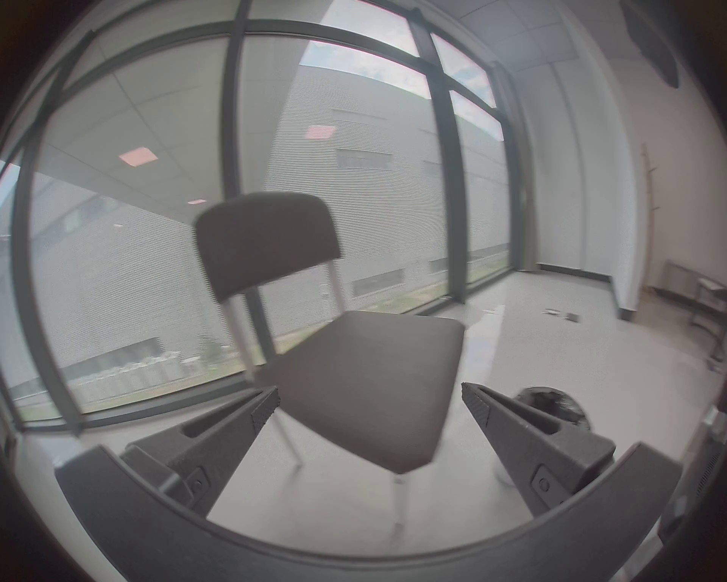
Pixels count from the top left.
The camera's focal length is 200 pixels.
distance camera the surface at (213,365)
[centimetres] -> 83.2 centimeters
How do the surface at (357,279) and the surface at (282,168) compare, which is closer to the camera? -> the surface at (282,168)
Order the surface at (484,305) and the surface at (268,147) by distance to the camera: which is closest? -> the surface at (268,147)
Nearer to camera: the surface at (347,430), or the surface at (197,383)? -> the surface at (347,430)
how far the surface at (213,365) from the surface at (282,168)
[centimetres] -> 105.1 centimeters
